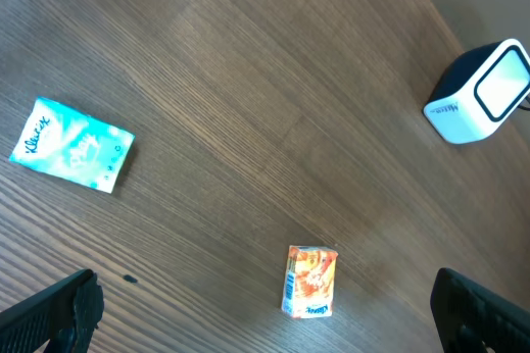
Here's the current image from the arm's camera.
How wide does the orange box measure?
1) 5 cm
2) 4 cm
1
Give me the depth of the orange box.
1) 5 cm
2) 36 cm
3) 10 cm
4) 19 cm
2
Checking: how far is the crinkled packet @ [73, 147] from my camera right now?
1) 25 cm
2) 45 cm
1
